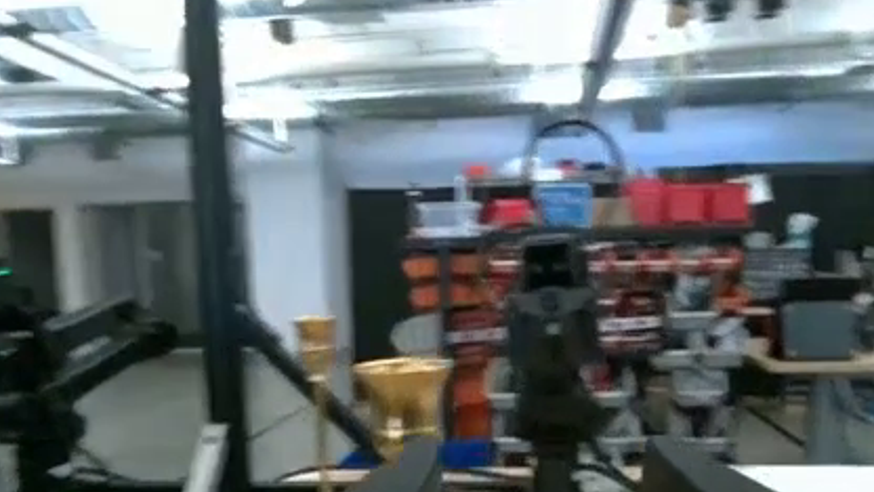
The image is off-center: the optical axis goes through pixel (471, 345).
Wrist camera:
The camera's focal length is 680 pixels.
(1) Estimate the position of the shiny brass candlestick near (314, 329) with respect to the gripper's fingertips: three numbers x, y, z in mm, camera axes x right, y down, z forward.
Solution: (-122, -30, 364)
